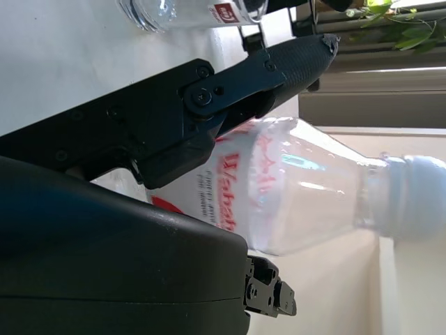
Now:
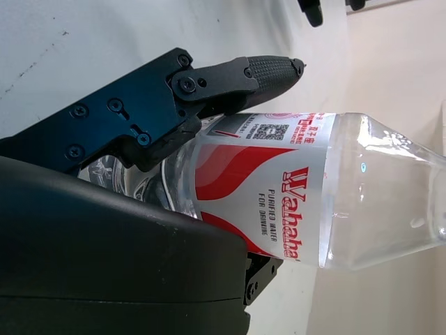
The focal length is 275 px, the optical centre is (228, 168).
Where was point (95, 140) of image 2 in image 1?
on the gripper
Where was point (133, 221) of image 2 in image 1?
on the gripper
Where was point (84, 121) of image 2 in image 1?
on the gripper
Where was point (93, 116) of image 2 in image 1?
on the gripper
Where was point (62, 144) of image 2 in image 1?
on the gripper
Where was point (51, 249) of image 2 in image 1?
on the gripper
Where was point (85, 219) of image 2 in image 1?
on the gripper
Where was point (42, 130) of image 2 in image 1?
on the gripper
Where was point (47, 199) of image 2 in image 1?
on the gripper
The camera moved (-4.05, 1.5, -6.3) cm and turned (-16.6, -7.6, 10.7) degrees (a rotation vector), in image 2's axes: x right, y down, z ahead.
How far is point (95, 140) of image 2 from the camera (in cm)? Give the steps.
In image 1: it moves with the camera, so can't triangulate
Depth ≈ 7.0 cm
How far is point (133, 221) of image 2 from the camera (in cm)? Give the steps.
In image 1: it moves with the camera, so can't triangulate
Depth ≈ 5.9 cm
